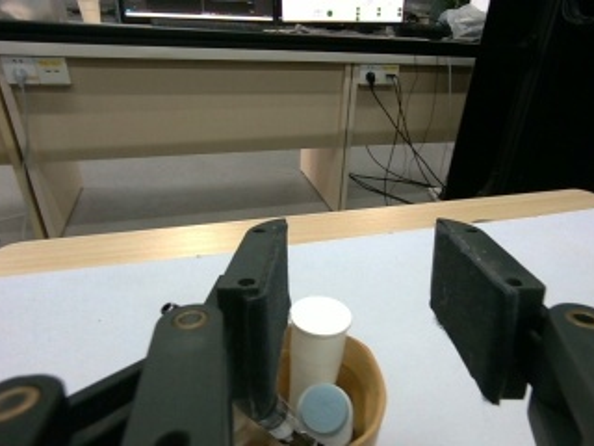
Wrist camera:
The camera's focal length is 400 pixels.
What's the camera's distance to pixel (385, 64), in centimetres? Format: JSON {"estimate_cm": 168.3}
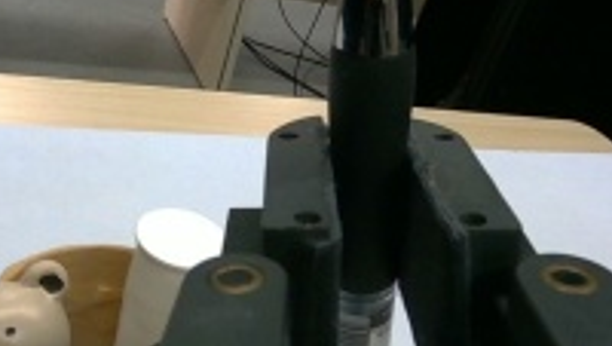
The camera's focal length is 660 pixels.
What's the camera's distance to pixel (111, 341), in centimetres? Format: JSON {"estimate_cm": 21.5}
